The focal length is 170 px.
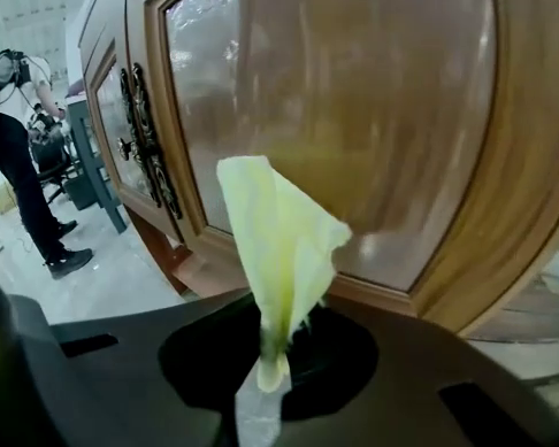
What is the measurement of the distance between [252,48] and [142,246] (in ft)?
3.257

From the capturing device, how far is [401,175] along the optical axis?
0.199 ft

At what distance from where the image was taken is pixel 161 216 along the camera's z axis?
19.2cm

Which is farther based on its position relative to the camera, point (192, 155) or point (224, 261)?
point (224, 261)

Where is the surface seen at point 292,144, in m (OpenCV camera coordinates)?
(0.006, -0.037, 0.076)

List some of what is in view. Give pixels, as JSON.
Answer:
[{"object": "pale yellow cloth", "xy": [276, 237]}]

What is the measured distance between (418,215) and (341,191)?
1.46 inches

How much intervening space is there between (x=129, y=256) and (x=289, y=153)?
99.8 cm

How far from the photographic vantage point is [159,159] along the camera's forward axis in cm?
12.2

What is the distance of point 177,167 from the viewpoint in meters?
0.123

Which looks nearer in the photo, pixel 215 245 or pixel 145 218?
pixel 215 245

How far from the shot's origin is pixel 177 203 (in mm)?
152

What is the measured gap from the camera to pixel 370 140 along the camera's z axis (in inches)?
2.33

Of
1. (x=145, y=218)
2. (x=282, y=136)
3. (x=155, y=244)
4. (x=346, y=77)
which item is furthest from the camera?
(x=155, y=244)

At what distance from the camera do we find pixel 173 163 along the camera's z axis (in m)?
0.123

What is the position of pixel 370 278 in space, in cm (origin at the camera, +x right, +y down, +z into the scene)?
(5.6, 3.5, 10.0)

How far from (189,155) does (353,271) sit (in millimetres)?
141

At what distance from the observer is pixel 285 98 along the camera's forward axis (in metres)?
0.064
